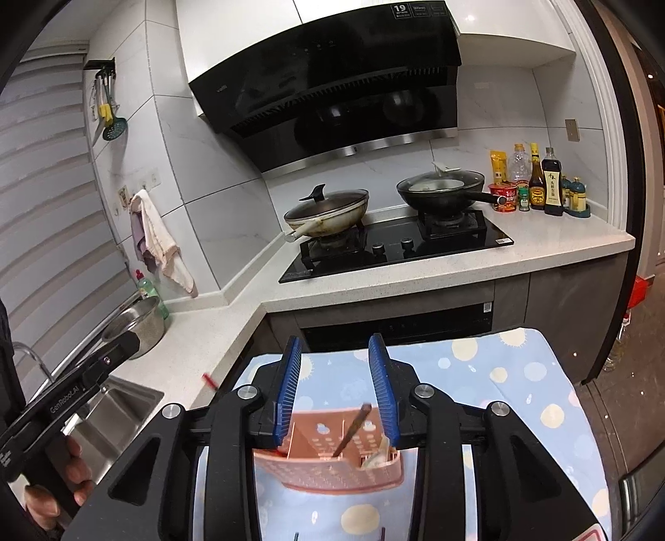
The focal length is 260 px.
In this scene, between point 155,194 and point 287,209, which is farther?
point 287,209

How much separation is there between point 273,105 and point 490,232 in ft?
2.72

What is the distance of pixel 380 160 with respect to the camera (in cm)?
102.7

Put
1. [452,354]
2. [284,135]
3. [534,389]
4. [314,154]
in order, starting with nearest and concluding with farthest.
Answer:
1. [534,389]
2. [452,354]
3. [284,135]
4. [314,154]

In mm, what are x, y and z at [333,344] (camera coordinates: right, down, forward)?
(-1, 204, 798)

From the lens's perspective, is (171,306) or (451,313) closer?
(451,313)

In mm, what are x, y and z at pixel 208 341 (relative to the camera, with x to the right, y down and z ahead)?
(-340, 167, 622)

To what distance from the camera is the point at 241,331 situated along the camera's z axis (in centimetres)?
63.5

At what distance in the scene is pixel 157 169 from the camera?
0.61 meters

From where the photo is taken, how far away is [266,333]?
0.76 m

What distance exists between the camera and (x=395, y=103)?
2.531 feet

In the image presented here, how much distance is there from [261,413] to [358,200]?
0.83 m

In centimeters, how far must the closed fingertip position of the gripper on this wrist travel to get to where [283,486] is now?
33.5

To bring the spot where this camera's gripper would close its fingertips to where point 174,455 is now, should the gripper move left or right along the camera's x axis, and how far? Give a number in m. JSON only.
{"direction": "left", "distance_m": 0.045}

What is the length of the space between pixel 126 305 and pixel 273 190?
0.85 m

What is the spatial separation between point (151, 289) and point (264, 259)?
0.49 m

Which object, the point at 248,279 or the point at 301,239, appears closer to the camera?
the point at 248,279

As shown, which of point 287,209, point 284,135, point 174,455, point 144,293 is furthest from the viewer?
point 287,209

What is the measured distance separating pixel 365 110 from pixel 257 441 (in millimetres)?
1023

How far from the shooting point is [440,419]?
63mm

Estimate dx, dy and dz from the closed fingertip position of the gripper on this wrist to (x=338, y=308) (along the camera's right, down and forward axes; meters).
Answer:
(0.012, 0.043, 0.588)

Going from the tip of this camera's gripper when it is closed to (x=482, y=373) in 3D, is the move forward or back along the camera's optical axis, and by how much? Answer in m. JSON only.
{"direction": "forward", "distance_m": 0.247}

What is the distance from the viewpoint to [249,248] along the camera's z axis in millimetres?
980

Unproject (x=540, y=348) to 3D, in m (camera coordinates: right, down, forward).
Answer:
(0.401, 0.133, 0.370)

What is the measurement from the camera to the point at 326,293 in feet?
2.27

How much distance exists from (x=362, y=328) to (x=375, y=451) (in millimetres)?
459

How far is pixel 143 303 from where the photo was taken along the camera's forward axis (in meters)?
0.77
